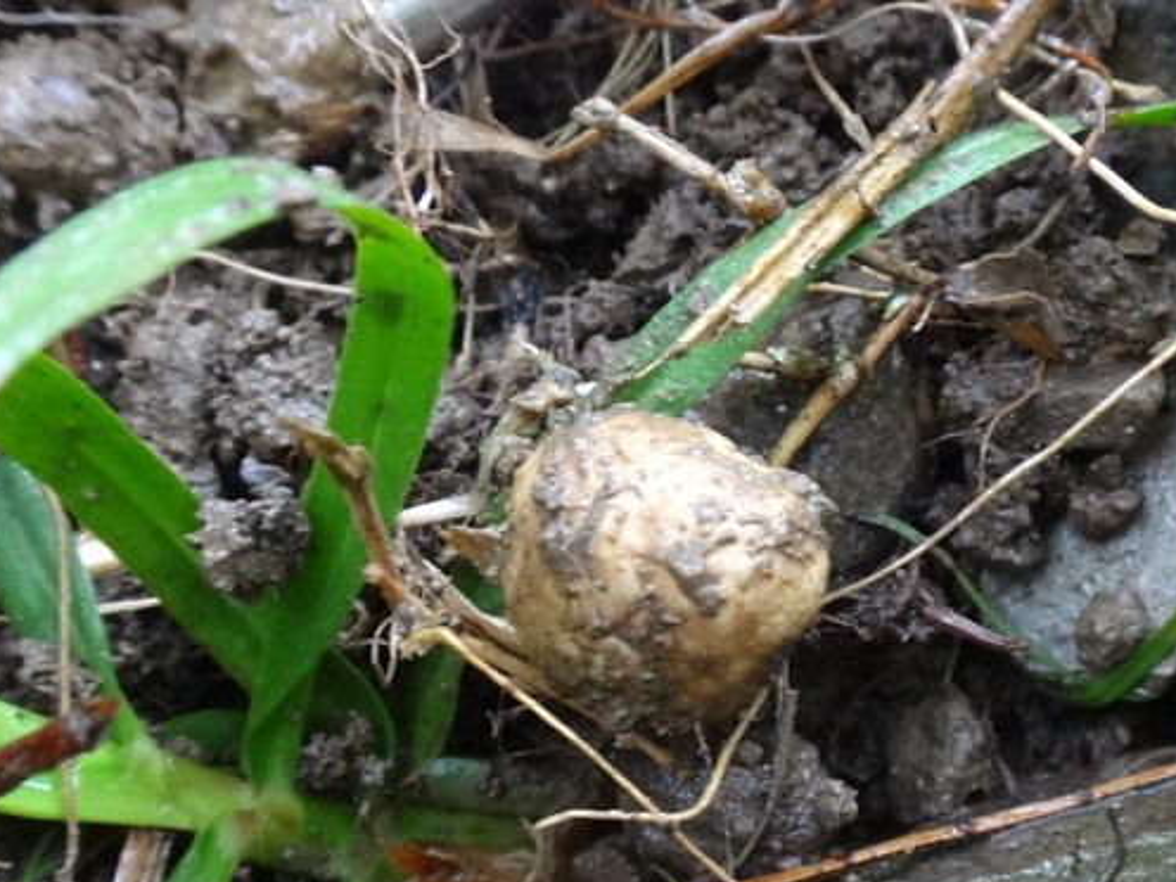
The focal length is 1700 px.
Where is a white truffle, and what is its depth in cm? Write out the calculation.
Pixel: (657, 567)
Edges: (508, 520), (812, 615)
Size in the image = sqrt((812 - 508)^2 + (615 - 520)^2) = 318 px
Physical size: about 2.9 cm
Distance from the camera = focal length * physical size / size in the image = 1700 * 2.9 / 318 = 15.5 cm
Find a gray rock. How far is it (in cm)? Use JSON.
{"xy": [1146, 551], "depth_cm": 18.6}
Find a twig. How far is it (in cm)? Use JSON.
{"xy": [1132, 382], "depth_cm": 17.9}
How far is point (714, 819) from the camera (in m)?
0.18
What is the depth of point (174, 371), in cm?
18.7
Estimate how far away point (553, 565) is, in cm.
15.4
